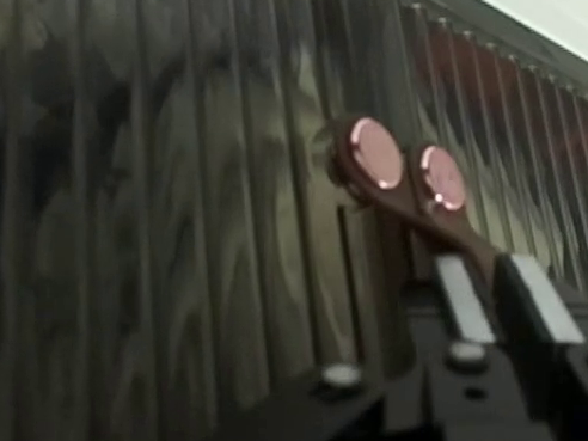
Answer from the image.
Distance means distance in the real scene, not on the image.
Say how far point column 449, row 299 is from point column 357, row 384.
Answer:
Around 4.2 centimeters.
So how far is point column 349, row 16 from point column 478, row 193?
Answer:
I'd say 5.8 centimeters.
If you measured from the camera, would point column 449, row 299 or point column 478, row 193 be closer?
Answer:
Closer: point column 449, row 299
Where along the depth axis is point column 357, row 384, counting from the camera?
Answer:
Depth: 11.8 centimeters.
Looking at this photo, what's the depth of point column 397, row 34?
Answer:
I'd estimate 22.5 centimeters.
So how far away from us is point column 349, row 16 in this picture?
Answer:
Around 21.3 centimeters.
